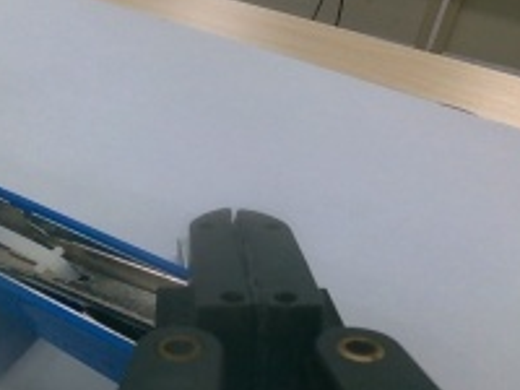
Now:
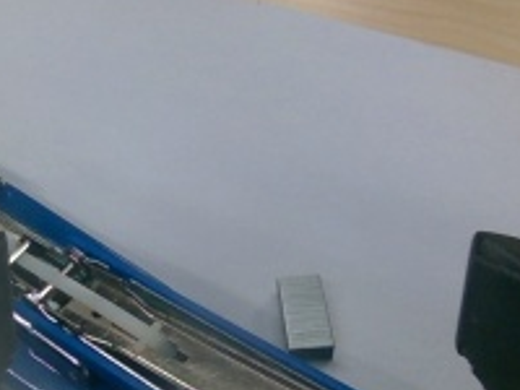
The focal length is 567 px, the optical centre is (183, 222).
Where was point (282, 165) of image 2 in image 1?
[183, 150]
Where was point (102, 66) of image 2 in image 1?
[7, 59]
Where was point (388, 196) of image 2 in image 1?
[282, 180]
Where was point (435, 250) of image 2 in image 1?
[324, 224]
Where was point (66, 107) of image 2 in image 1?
out of view
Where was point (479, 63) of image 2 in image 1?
[358, 83]
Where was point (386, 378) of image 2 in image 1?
hidden
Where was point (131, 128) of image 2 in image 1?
[35, 113]
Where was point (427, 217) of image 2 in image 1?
[317, 197]
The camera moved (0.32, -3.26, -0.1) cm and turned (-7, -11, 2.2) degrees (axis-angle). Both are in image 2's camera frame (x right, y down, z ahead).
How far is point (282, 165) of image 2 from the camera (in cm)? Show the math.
Match in image 1: (183, 150)
Lens distortion: small
With the camera's turn undone = (183, 150) rotated by (7, 11, -2.2) degrees = (290, 74)
Parallax in y = 74 - 165 = -91 px
Pixels from centre = 74 - 222 = -148 px
Depth = (focal length · move down - pixels from centre · move ahead) / parallax = (567 · (-3.26) - (-148) · (-0.1)) / (-91) = (-1848.42 - 14.8) / (-91) = -1863.22 / (-91) = 20.5 cm
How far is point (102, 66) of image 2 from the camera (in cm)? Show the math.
Match in image 1: (7, 59)
Lens distortion: small
With the camera's turn undone = (7, 59) rotated by (7, 11, -2.2) degrees = (109, -6)
Parallax in y = -6 - 66 = -72 px
Pixels from centre = -6 - 222 = -228 px
Depth = (focal length · move down - pixels from centre · move ahead) / parallax = (567 · (-3.26) - (-228) · (-0.1)) / (-72) = (-1848.42 - 22.8) / (-72) = -1871.22 / (-72) = 26.0 cm
